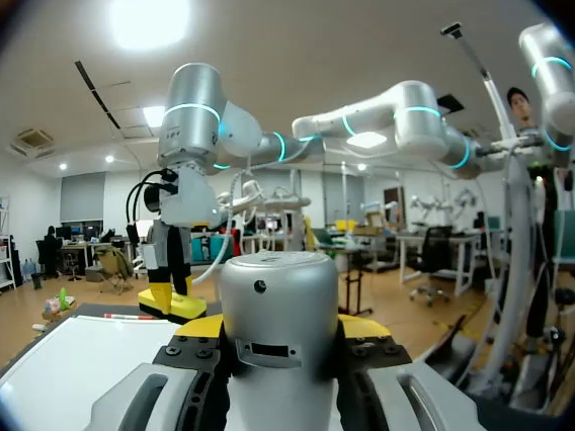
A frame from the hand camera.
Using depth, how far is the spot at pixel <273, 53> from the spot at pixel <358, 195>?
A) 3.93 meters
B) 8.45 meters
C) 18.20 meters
A
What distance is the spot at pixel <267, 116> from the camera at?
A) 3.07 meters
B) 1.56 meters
A
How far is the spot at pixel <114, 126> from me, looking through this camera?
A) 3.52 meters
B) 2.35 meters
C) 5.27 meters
B
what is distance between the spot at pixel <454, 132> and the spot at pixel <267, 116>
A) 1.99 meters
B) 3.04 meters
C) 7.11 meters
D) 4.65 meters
B
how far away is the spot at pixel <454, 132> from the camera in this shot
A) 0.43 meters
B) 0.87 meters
A
